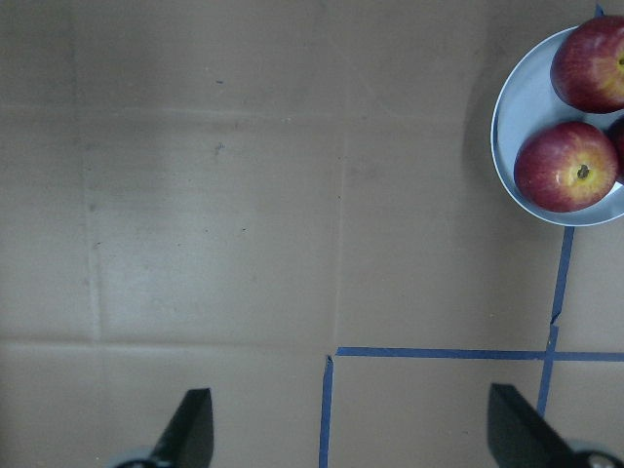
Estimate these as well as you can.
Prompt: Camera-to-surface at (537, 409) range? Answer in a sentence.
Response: The photo places the surface at (537, 409) at a depth of 49.8 cm.

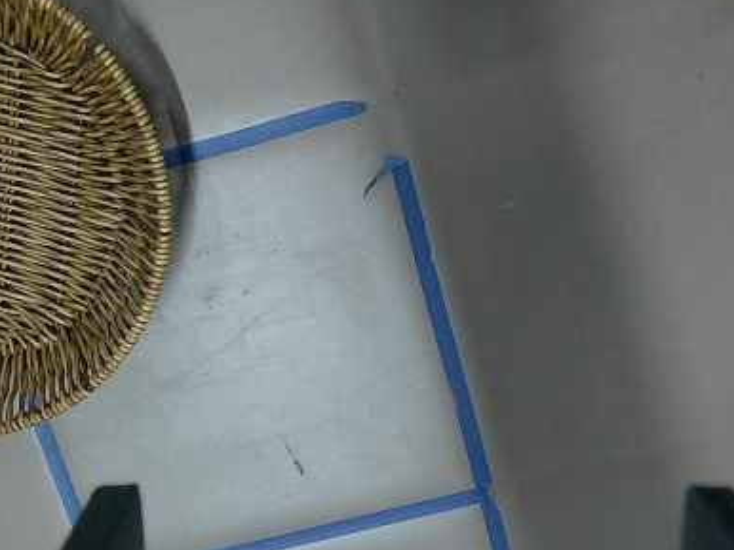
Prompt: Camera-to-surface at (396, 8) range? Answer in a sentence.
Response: The photo places the surface at (396, 8) at a depth of 44.0 cm.

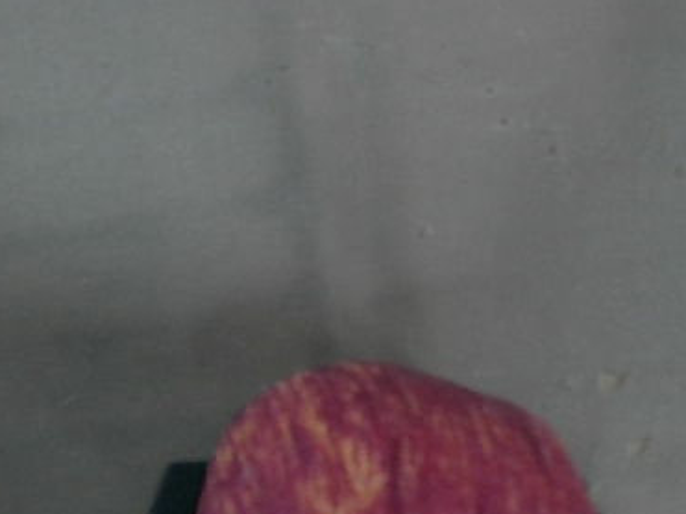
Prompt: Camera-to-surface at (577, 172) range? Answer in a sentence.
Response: The photo places the surface at (577, 172) at a depth of 14.8 cm.

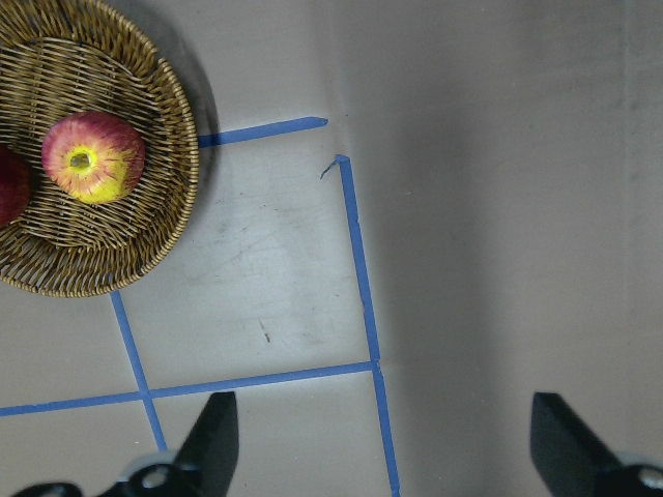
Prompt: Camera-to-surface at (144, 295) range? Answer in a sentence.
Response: The photo places the surface at (144, 295) at a depth of 44.9 cm.

